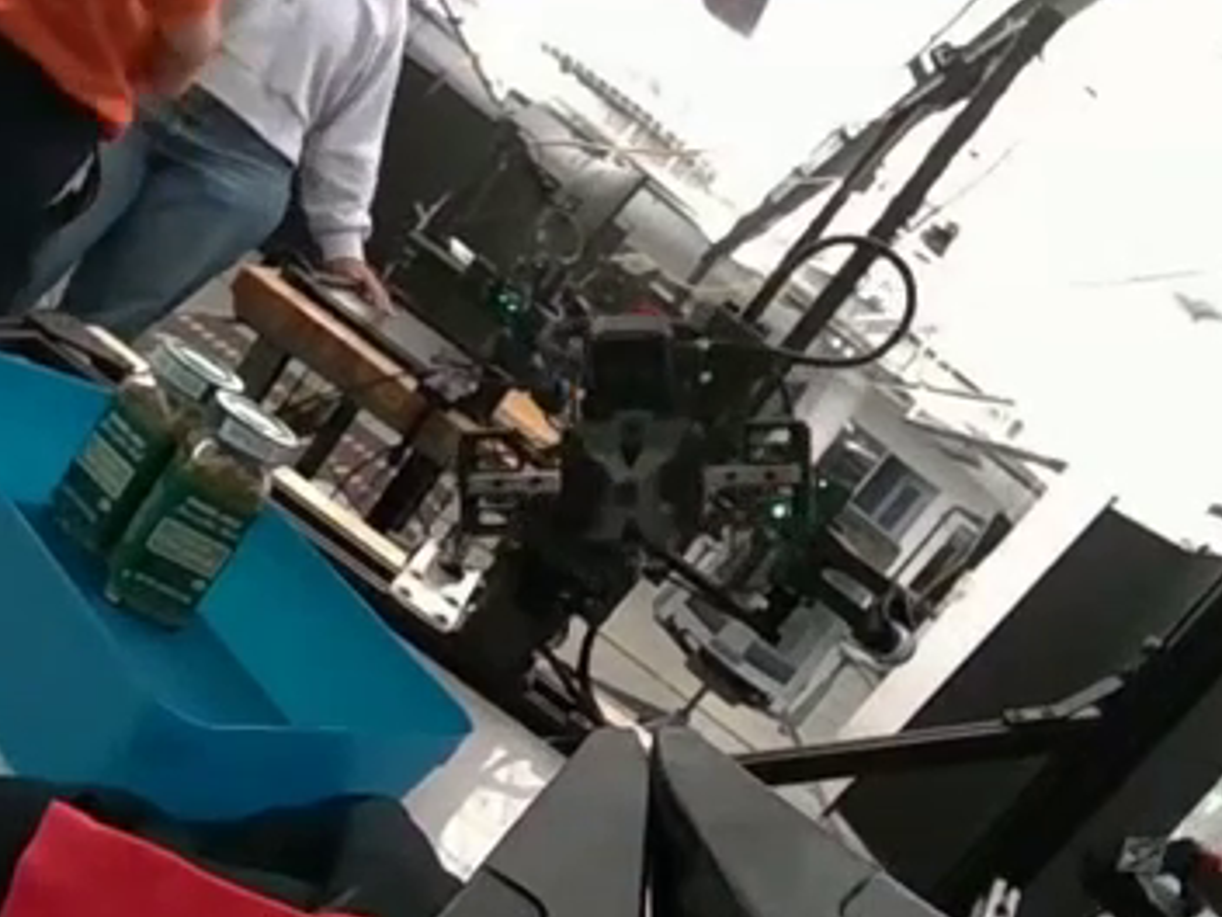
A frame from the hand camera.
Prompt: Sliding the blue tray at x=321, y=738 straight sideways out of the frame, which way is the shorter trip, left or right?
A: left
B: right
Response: A

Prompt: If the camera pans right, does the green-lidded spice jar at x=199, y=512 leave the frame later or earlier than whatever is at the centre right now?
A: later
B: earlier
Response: B

